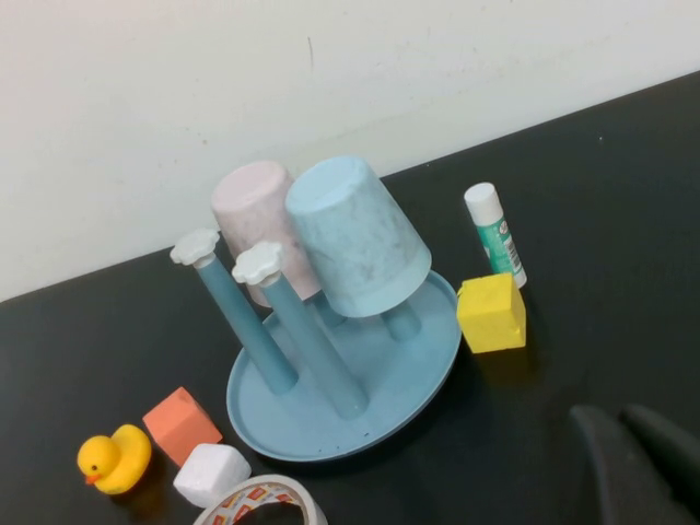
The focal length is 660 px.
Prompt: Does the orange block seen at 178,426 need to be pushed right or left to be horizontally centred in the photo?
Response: right

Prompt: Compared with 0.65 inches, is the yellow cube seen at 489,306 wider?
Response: yes

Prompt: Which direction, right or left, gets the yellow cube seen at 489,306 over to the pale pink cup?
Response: left

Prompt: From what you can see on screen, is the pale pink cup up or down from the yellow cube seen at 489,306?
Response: up

